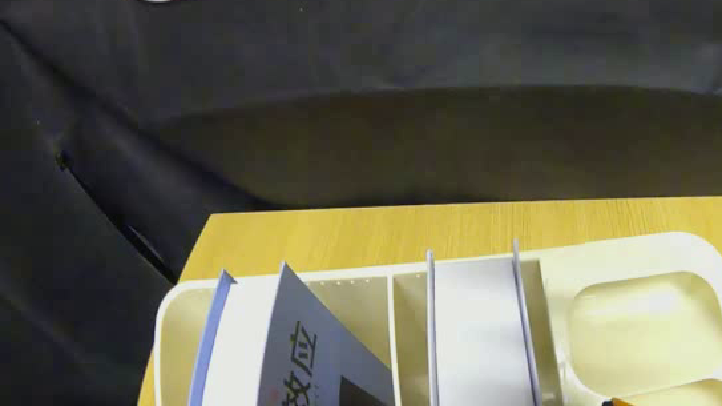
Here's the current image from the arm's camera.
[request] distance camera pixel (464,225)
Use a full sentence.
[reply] Pixel (464,225) appears at a camera distance of 0.447 m.
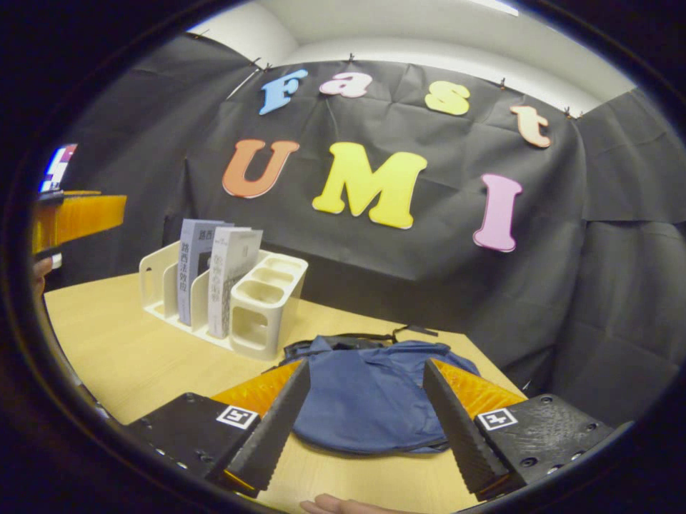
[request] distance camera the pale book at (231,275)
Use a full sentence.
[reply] The pale book at (231,275) appears at a camera distance of 0.430 m.
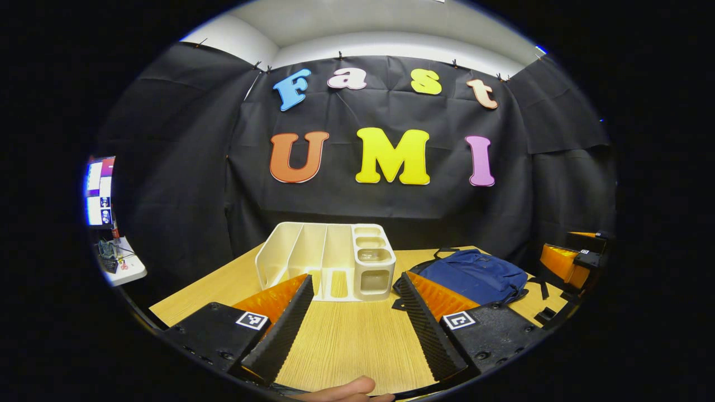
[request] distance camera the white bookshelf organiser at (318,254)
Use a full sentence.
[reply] The white bookshelf organiser at (318,254) appears at a camera distance of 0.575 m.
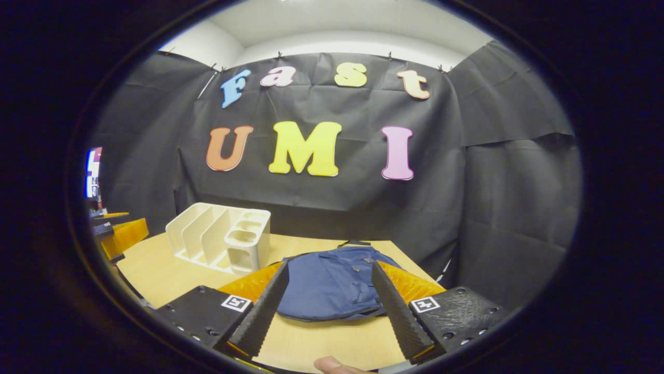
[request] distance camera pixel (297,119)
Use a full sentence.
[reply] Pixel (297,119) appears at a camera distance of 0.797 m.
